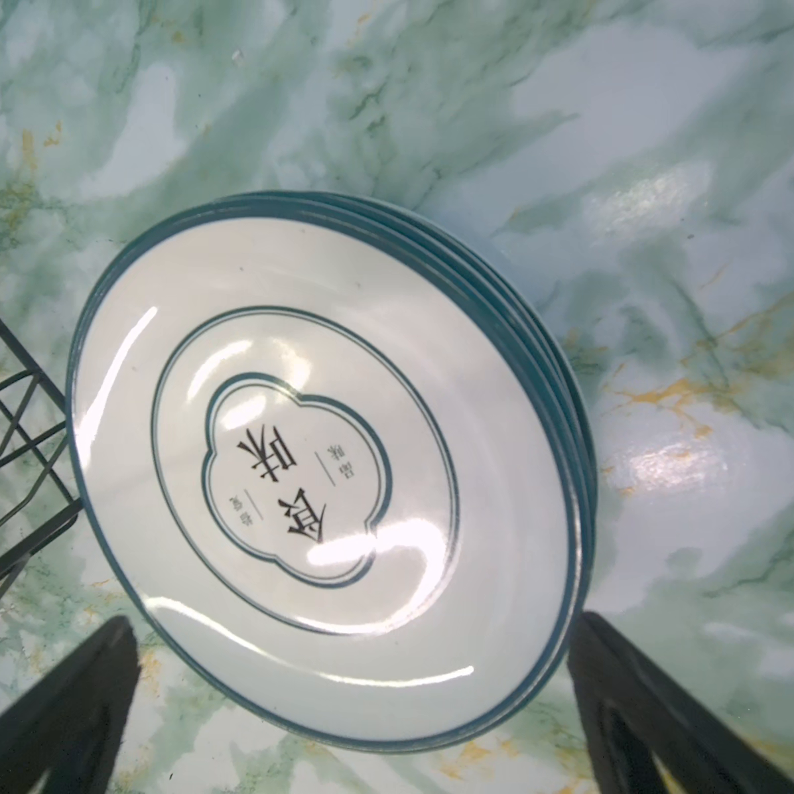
the pale plate at 335,483 width across: 174 mm
depth at the pale plate at 335,483: 146 mm
